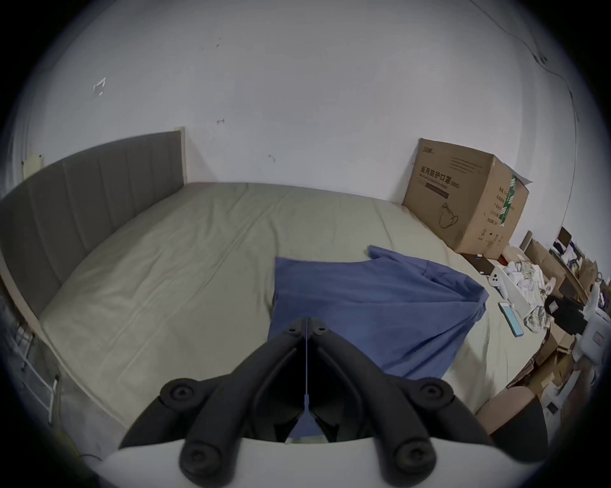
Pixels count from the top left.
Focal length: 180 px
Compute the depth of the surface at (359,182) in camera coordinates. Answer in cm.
About 108.8 centimetres.

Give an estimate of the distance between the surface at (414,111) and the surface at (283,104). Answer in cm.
About 82.1 centimetres.

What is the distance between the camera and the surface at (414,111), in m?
About 0.812 metres.

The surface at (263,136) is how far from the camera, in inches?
About 35.9 inches.

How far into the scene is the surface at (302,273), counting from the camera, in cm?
About 41.9 centimetres.

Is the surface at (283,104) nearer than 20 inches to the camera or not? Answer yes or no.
No.

